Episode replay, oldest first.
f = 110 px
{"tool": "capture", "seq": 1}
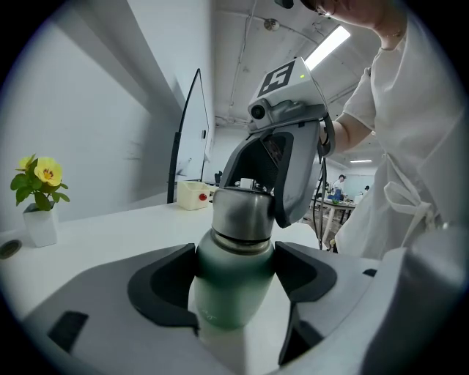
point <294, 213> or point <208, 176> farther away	point <208, 176>
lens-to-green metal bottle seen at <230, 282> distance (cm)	7
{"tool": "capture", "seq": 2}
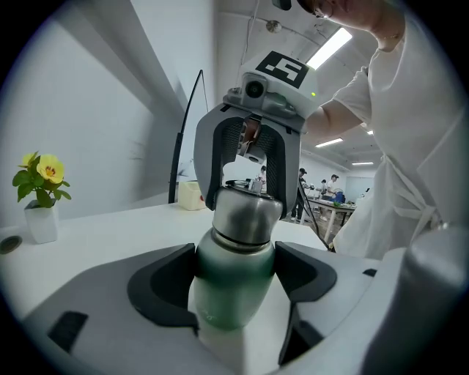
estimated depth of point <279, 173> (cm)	10
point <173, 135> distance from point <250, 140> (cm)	130
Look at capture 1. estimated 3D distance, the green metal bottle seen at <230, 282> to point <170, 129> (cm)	136
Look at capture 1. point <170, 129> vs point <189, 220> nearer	point <189, 220>
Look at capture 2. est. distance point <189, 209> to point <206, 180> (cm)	39
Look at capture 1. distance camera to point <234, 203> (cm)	8
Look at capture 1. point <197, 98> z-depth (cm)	79
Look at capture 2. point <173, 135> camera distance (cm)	109
